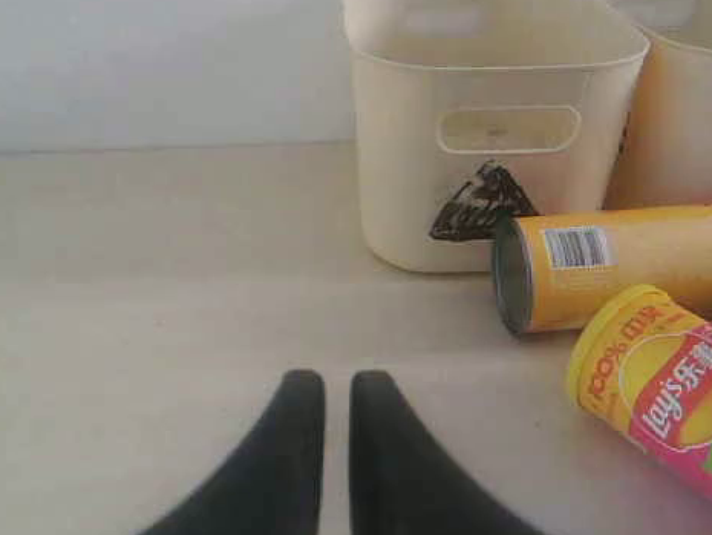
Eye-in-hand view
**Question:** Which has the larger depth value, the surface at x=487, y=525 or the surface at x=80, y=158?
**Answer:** the surface at x=80, y=158

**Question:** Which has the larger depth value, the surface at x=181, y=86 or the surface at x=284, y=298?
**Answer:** the surface at x=181, y=86

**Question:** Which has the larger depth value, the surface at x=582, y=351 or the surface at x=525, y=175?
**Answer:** the surface at x=525, y=175

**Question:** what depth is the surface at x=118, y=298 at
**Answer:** approximately 48.6 cm

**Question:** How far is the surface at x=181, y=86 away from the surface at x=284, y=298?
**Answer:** approximately 26.9 cm

